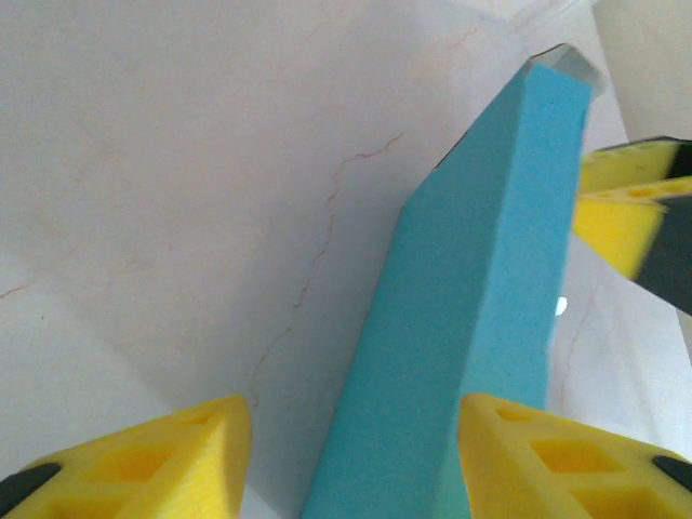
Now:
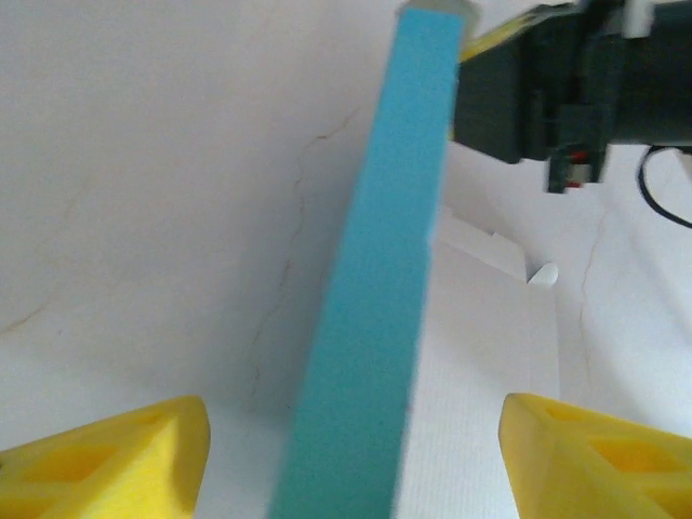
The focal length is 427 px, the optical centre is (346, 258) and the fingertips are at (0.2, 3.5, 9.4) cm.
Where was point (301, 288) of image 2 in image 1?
[315, 313]
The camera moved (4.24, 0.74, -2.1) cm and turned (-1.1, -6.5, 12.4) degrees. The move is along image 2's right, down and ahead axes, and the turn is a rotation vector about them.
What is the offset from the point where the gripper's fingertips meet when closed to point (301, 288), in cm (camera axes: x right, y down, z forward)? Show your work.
In image 1: (315, 313)
Lens distortion: small
Corrected for the turn = (315, 313) rotated by (1.1, 6.5, -12.4) degrees = (375, 305)
Shift in x = 375 − 301 = 74 px
Pixels from centre = 375 − 346 = 29 px
Depth = (focal length × move right − pixels from centre × move ahead) / shift = (427 × 4.24 − 29 × (-2.1)) / 74 = (1810.48 − (-60.9)) / 74 = 1871.38 / 74 = 25.3 cm
Right of the camera = (x − centre x) × depth / focal length = (301 − 346) × 25.3 / 427 = -2.7 cm
Down from the camera = (y − centre y) × depth / focal length = (288 − 258) × 25.3 / 427 = 1.8 cm
From the fingertips = (right, down, depth) − fingertips = (-2.7, 1.8, 25.3) − (0.2, 3.5, 9.4) = (-2.9, -1.7, 15.9) cm
Between the fingers? no
